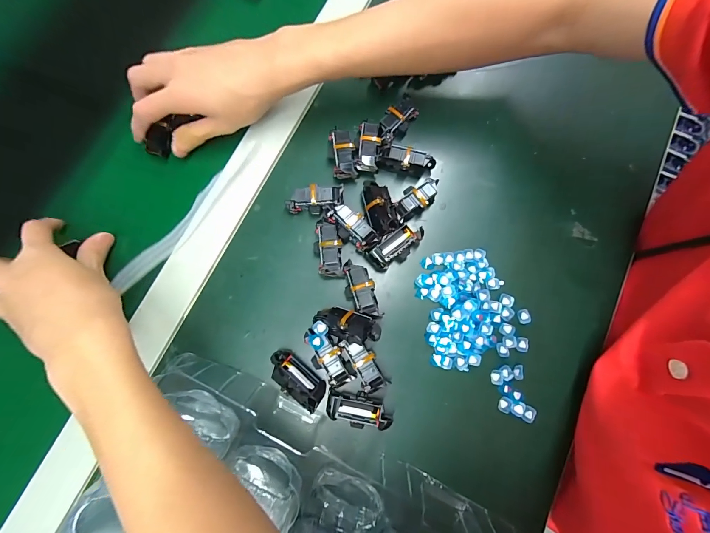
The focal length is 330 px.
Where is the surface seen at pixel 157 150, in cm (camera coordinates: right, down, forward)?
(-19.4, -11.4, 32.4)

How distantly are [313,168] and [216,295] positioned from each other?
0.501 ft

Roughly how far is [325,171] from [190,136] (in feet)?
0.431

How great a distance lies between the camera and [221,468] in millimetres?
203

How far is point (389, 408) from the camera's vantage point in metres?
0.285

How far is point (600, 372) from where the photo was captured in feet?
0.871

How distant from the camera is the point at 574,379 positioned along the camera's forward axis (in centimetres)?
29.7

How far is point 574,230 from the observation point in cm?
31.7

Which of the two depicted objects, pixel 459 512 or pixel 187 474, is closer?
pixel 187 474

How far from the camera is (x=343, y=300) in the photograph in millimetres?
309

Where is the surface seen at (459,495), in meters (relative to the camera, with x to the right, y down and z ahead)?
(0.086, 0.188, 0.271)

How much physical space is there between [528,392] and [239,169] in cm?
33.4

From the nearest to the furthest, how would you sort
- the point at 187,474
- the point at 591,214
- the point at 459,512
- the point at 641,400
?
the point at 187,474
the point at 641,400
the point at 459,512
the point at 591,214

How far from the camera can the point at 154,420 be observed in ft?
0.644

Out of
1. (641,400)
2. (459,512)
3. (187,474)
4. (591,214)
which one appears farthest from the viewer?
(591,214)

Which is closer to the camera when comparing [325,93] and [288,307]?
[288,307]

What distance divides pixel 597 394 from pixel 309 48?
14.20 inches

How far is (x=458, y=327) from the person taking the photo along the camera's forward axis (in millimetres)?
292

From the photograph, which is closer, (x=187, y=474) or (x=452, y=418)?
(x=187, y=474)

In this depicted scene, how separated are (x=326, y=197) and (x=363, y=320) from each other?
0.117 meters

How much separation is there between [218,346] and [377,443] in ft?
0.528

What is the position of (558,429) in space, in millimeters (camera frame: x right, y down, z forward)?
(173, 138, 281)

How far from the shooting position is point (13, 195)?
708 millimetres
